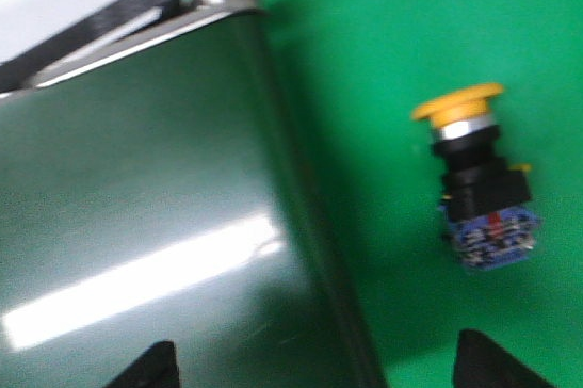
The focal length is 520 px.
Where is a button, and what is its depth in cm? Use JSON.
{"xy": [478, 176], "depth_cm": 22.0}
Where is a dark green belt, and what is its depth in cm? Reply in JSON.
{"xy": [145, 235], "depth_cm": 18.7}
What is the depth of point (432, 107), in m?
0.222
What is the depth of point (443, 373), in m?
0.252
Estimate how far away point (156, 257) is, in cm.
18.7
